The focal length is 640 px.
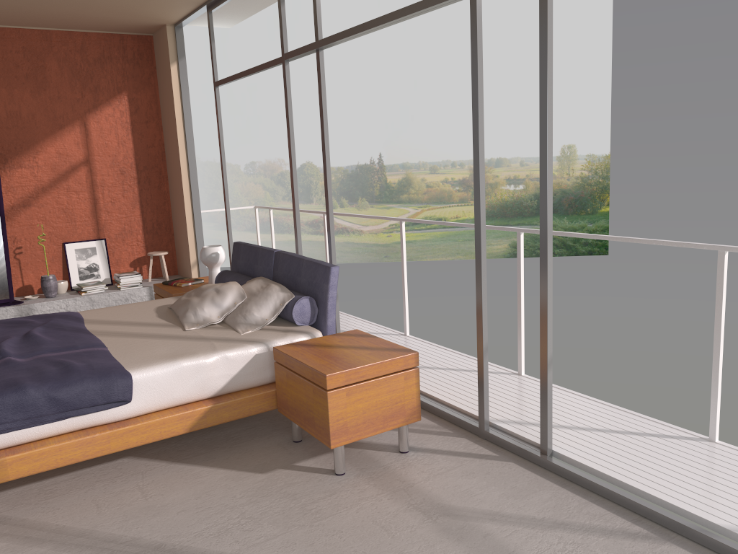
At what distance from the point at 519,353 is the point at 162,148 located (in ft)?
17.5

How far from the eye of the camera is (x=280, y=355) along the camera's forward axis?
354 centimetres

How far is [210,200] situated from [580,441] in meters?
23.1

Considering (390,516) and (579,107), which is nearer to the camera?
(390,516)

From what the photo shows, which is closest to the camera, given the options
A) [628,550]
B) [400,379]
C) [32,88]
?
[628,550]

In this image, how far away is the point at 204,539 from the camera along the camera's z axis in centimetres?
277

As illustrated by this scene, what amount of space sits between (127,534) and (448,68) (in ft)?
72.8

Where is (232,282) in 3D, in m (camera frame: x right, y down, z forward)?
(-0.95, 0.04, 4.45)

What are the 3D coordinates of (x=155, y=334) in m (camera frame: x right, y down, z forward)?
(-1.34, 0.36, 4.02)

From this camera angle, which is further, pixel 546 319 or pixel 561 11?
pixel 561 11

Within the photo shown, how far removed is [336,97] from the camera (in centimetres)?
2358

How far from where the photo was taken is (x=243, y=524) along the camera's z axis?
2875 millimetres

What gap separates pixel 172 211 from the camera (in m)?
7.89

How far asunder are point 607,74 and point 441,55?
5.82 m

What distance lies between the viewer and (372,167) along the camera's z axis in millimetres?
23887

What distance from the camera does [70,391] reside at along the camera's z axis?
313cm

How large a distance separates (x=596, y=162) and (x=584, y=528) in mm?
22053

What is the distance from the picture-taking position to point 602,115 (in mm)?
22577

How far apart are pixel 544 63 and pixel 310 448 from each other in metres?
2.34

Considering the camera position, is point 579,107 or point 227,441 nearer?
point 227,441

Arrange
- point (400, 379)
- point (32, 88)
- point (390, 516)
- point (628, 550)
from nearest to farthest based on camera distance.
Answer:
1. point (628, 550)
2. point (390, 516)
3. point (400, 379)
4. point (32, 88)

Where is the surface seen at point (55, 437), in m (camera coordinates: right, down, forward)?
(-1.55, 0.79, 3.16)

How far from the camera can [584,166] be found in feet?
75.3
